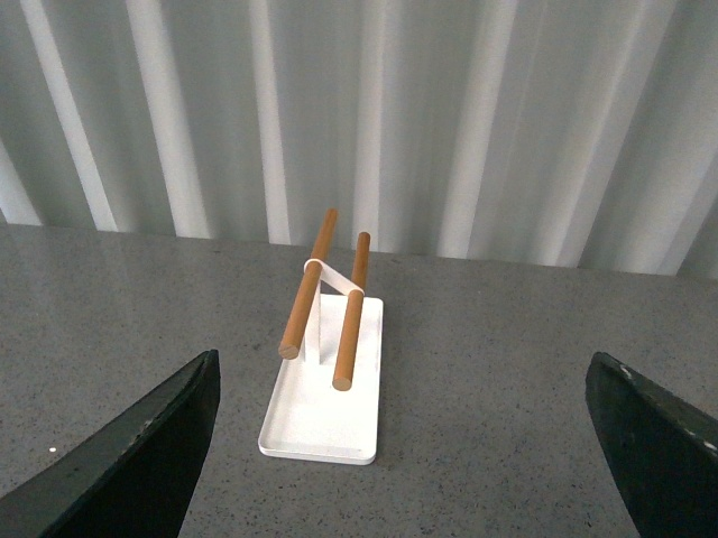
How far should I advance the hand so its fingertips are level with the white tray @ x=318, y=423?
22.0 centimeters.

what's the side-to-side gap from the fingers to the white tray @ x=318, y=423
4.7 centimeters left.

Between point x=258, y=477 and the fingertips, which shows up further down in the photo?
Point x=258, y=477.

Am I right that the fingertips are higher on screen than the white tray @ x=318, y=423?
Yes.

